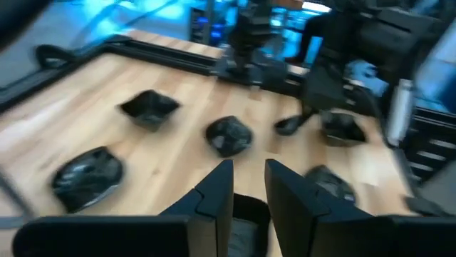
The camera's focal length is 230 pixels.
Relative to the end effector, the glossy black leaf-shaped mini plate at (87, 178) falls on the left.
The forward distance from the fingertips along the gripper's axis to the glossy black leaf-shaped mini plate at (87, 178) is 16.7 cm.
Seen from the hand camera, aiming at the glossy black leaf-shaped mini plate at (87, 178) calls for a shift down.
